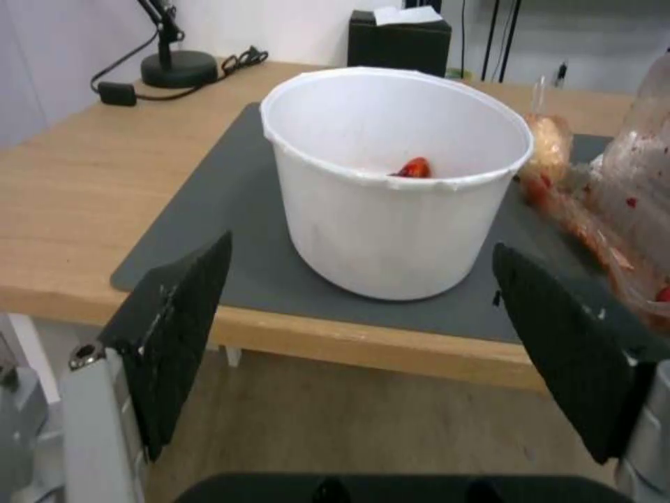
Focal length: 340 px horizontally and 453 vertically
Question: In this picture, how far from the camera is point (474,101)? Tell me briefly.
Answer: 350 millimeters or so.

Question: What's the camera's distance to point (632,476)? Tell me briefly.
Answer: Somewhere near 73 millimeters.

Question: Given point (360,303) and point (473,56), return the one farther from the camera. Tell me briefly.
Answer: Probably point (473,56).

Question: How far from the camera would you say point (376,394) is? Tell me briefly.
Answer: Around 1195 millimeters.

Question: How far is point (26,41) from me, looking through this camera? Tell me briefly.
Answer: 864 millimeters or so.

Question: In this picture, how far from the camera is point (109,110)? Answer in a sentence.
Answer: Point (109,110) sits about 561 millimeters away.

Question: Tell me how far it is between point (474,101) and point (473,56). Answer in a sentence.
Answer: It's about 2898 millimeters.

